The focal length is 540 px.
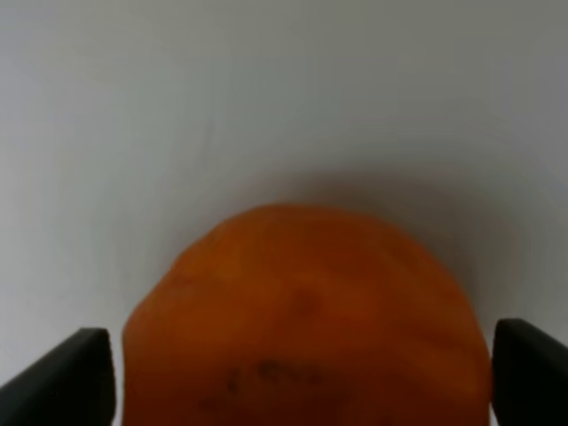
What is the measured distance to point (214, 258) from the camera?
0.377ft

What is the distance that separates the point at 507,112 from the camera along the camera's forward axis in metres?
0.142

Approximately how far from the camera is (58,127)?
0.481 ft

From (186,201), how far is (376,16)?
0.229ft

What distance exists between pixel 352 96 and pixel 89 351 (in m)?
0.089

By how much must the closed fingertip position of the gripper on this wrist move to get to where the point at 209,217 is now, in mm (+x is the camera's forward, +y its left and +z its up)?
(30, 24, 29)

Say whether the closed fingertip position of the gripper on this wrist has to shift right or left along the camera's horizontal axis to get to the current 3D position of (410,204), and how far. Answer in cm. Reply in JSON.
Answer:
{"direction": "right", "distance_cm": 3.2}

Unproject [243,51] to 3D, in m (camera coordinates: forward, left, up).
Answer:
(0.142, 0.011, 0.042)

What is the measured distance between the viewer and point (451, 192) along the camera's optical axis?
148 millimetres

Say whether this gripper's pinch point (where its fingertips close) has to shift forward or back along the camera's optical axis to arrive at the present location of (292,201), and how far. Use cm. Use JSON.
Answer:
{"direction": "forward", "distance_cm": 3.0}

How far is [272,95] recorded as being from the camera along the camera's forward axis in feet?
0.471

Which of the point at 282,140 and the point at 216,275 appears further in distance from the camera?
the point at 282,140

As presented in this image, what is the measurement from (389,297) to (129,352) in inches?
2.08

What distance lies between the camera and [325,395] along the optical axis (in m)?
0.099

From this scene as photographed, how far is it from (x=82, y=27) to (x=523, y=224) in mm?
128

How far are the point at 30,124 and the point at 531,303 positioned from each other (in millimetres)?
145

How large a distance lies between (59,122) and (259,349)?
0.087 meters

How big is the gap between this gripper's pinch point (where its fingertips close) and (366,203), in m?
0.048

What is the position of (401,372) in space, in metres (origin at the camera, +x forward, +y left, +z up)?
(0.100, -0.021, -0.029)

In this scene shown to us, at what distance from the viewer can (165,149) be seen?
0.482 ft

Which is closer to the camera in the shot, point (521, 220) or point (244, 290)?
point (244, 290)

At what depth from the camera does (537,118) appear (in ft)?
0.467

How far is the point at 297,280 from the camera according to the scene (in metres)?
0.106

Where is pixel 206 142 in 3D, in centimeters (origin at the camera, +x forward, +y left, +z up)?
(14.6, 2.2, 1.9)

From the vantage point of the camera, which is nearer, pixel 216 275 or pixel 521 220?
pixel 216 275
